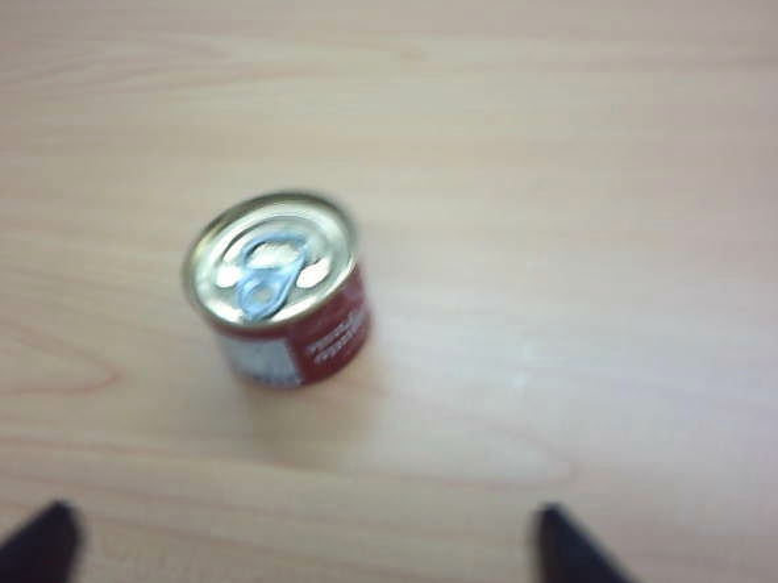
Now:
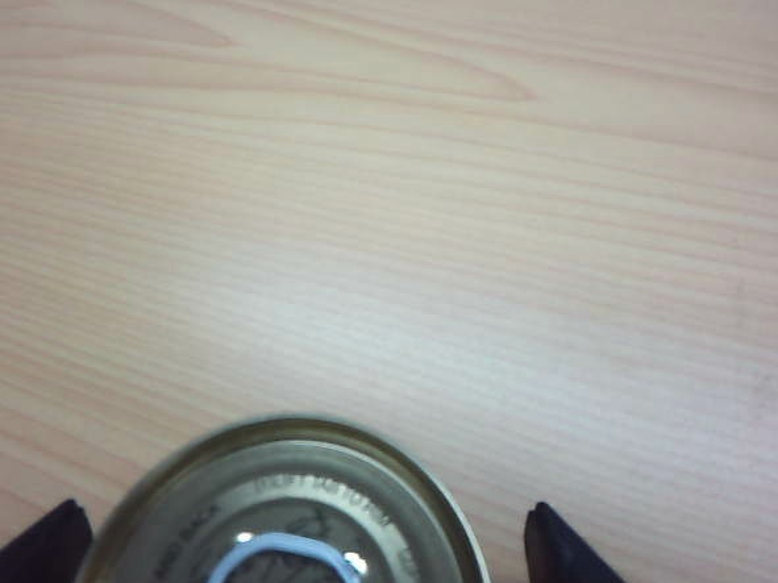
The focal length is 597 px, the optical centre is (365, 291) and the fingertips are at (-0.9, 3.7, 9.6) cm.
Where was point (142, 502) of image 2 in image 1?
[218, 222]
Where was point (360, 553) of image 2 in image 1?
[307, 234]
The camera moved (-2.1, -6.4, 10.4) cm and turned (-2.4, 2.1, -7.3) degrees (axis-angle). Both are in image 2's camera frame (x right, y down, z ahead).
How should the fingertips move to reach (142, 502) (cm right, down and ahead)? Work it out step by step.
Same point in image 1: (218, 222)
Lens distortion: small
Corrected for the turn = (218, 222) rotated by (2.4, -2.1, 7.3) degrees = (205, 176)
Parallax in y = 176 − 502 = -326 px
Pixels from centre = 176 − 291 = -115 px
Depth = (focal length × move down − pixels from centre × move ahead) / parallax = (597 × (-6.4) − (-115) × 10.4) / (-326) = (-3820.8 − (-1196)) / (-326) = -2624.8 / (-326) = 8.1 cm
Right of the camera = (x − centre x) × depth / focal length = (142 − 365) × 8.1 / 597 = -3.0 cm
Down from the camera = (y − centre y) × depth / focal length = (502 − 291) × 8.1 / 597 = 2.9 cm
From the fingertips = (right, down, depth) − fingertips = (-3.0, 2.9, 8.1) − (-0.9, 3.7, 9.6) = (-2.1, -0.8, -1.5) cm
Would closing now pinch that exact spot? maybe
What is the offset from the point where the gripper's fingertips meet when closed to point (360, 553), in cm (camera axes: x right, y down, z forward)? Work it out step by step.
Same point in image 1: (307, 234)
Lens distortion: small
Corrected for the turn = (307, 234) rotated by (2.4, -2.1, 7.3) degrees = (294, 200)
Parallax in y = 200 − 553 = -353 px
Pixels from centre = 200 − 291 = -91 px
Depth = (focal length × move down − pixels from centre × move ahead) / parallax = (597 × (-6.4) − (-91) × 10.4) / (-353) = (-3820.8 − (-946.4)) / (-353) = -2874.4 / (-353) = 8.1 cm
Right of the camera = (x − centre x) × depth / focal length = (360 − 365) × 8.1 / 597 = -0.1 cm
Down from the camera = (y − centre y) × depth / focal length = (553 − 291) × 8.1 / 597 = 3.6 cm
From the fingertips = (right, down, depth) − fingertips = (-0.1, 3.6, 8.1) − (-0.9, 3.7, 9.6) = (0.8, -0.1, -1.5) cm
Would closing now pinch that exact spot? yes
